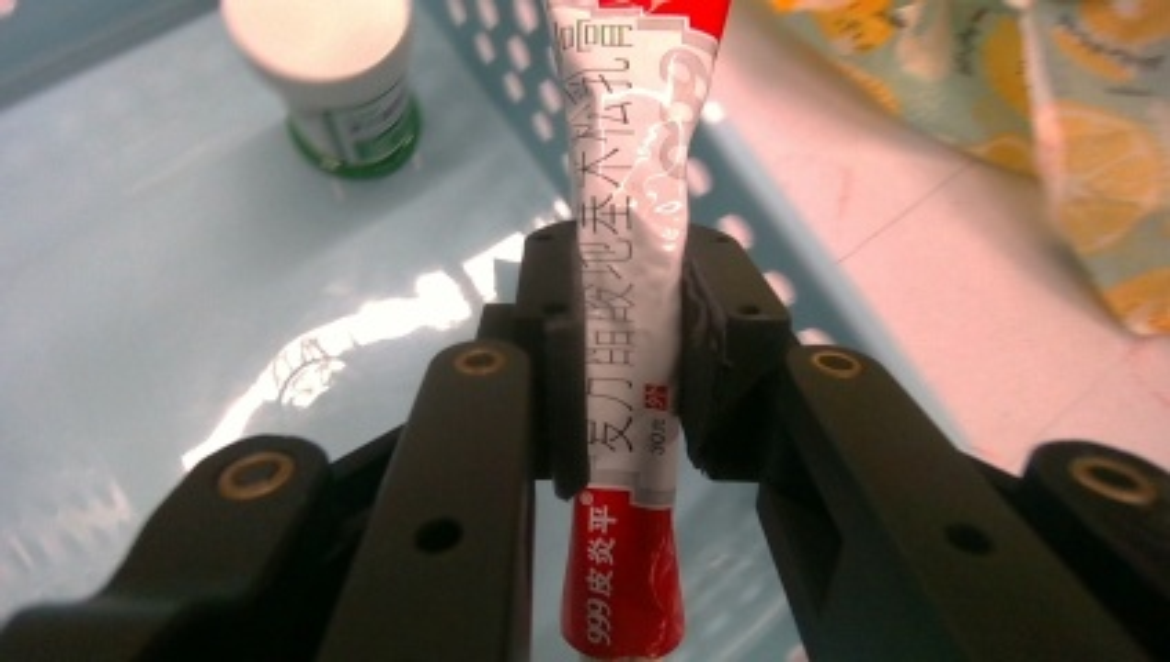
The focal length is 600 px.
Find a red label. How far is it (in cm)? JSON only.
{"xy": [622, 594], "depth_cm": 9.3}
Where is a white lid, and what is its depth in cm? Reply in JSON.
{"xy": [326, 48], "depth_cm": 13.4}
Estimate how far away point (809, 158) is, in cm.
21.6
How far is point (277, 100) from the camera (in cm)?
18.6
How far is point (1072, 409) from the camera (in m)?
0.217
